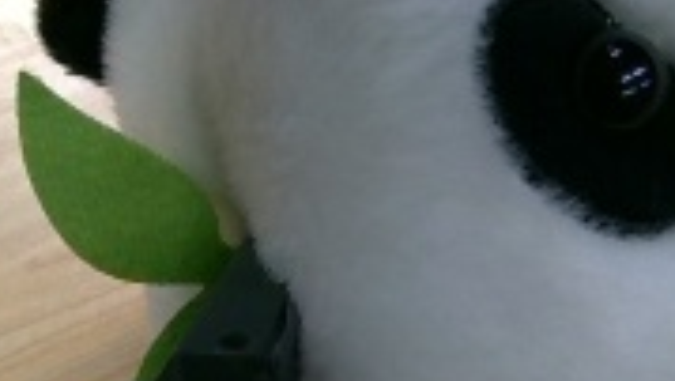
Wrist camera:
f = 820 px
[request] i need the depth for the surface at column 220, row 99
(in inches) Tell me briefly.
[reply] Estimated at 3.5 inches.
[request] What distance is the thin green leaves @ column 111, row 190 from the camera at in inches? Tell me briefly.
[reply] 4.1 inches, roughly.
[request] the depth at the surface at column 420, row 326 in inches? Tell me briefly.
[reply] Estimated at 3.1 inches.
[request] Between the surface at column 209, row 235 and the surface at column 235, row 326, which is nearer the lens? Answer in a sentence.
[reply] The nearer one is the surface at column 235, row 326.
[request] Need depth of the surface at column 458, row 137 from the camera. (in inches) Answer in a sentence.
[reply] It's about 3.2 inches away.
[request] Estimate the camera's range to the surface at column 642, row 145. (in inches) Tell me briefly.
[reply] Depth: 2.8 inches.
